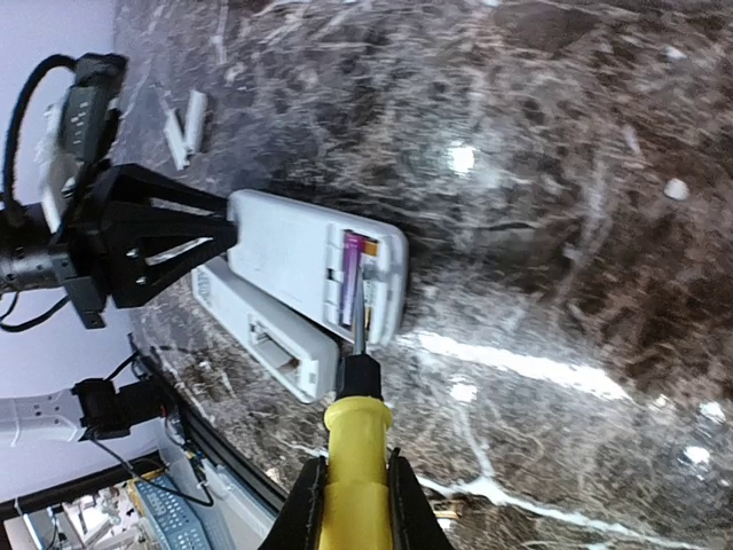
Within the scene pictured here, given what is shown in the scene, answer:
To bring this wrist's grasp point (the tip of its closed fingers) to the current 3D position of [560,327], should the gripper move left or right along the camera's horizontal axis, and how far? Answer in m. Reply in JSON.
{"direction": "right", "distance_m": 0.069}

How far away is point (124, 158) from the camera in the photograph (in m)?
0.498

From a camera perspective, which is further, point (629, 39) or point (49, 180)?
point (49, 180)

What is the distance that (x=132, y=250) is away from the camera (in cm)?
19.2

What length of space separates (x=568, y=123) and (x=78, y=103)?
204 millimetres

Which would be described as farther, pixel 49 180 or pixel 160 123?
pixel 160 123

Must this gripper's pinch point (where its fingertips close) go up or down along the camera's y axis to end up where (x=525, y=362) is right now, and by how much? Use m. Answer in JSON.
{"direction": "up", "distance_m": 0.020}

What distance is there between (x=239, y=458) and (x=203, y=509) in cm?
33.0

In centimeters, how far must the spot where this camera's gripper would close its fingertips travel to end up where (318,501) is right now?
2.5

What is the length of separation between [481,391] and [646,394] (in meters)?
0.066

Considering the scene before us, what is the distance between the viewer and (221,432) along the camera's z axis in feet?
1.250

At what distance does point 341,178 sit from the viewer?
0.182m

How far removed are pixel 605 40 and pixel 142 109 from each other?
48.3 centimetres

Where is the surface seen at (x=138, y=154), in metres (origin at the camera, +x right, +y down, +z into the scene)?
(-0.279, -0.156, 0.434)

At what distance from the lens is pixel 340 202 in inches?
7.32

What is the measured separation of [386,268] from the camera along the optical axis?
0.153m

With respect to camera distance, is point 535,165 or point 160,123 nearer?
point 535,165

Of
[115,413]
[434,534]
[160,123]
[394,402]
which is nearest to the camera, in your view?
[434,534]

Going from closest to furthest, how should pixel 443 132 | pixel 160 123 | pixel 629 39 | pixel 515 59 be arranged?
1. pixel 629 39
2. pixel 515 59
3. pixel 443 132
4. pixel 160 123

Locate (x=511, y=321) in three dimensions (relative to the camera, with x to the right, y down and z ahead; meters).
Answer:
(0.056, 0.016, 0.134)

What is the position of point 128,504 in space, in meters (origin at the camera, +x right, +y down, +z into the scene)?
(-0.805, 0.812, 1.069)

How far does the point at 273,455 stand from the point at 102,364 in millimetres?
570

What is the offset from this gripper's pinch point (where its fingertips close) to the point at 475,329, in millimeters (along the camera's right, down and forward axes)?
(46, -31, 52)

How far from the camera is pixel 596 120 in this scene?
0.322ft

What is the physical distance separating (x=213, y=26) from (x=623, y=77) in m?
0.283

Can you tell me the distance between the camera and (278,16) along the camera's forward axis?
193mm

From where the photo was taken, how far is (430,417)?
16.9cm
